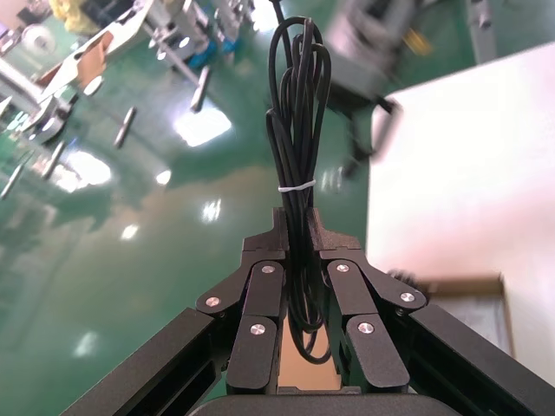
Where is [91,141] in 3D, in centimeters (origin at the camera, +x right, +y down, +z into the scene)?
(-178.3, -63.6, 357.5)

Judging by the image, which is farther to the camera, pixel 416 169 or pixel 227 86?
pixel 227 86

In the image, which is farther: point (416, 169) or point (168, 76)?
point (168, 76)

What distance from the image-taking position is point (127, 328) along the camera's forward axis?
1.966m

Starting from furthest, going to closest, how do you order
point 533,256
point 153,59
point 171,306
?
point 153,59 > point 171,306 > point 533,256

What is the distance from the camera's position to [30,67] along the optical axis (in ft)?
13.040

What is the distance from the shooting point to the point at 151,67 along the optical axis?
3.858m

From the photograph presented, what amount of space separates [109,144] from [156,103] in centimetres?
56.3

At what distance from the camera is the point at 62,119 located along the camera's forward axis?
4045mm

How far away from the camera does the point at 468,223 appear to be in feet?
1.920

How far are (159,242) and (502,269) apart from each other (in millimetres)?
1956

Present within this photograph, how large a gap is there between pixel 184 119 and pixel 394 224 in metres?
2.478

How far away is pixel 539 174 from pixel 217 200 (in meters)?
1.702

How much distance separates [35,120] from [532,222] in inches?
169.19

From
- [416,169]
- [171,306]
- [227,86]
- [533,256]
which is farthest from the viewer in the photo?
[227,86]

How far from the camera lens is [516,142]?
2.010ft

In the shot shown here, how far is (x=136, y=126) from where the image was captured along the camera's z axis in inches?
127.51

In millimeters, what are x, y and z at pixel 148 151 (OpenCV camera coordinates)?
(-993, -437, 2890)

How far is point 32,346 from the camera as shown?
7.658ft

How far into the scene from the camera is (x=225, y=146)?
2352 mm

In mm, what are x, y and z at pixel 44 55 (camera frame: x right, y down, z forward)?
(-2500, -1644, 3990)

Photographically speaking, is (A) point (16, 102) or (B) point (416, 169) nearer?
(B) point (416, 169)

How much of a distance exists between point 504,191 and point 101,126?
12.491 ft
